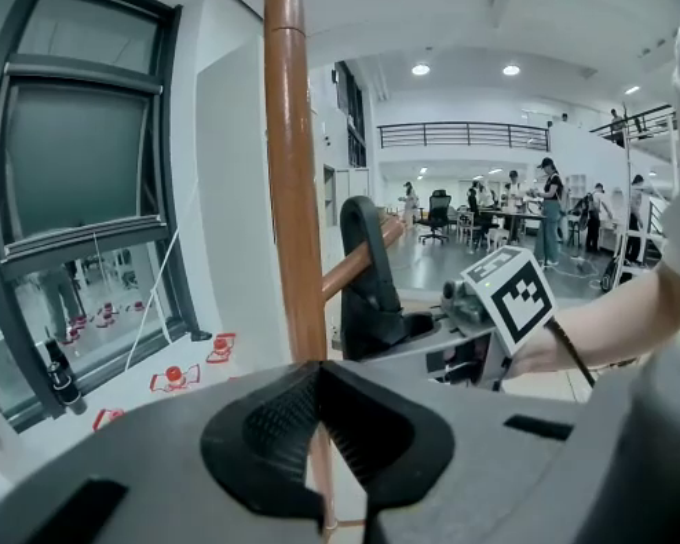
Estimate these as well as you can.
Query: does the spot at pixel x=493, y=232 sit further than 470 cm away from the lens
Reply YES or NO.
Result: NO.
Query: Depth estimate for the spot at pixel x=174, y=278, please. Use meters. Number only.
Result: 1.050
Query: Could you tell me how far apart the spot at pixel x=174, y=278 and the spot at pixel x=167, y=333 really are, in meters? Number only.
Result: 0.477
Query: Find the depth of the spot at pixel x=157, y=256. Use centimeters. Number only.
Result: 104.5
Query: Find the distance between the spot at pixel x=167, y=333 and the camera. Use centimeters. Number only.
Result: 72.7
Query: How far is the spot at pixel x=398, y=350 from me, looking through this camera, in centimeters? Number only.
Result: 17.8
